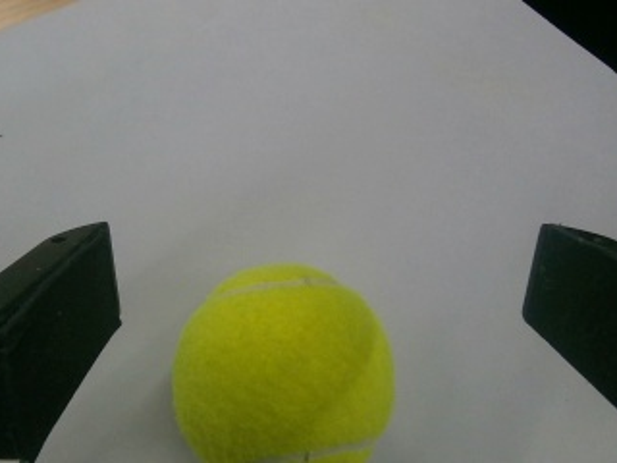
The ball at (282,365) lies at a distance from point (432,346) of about 11 cm.
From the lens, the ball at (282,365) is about 10 cm away.
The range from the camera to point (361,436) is 10 cm.
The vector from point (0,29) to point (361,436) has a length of 23 cm.
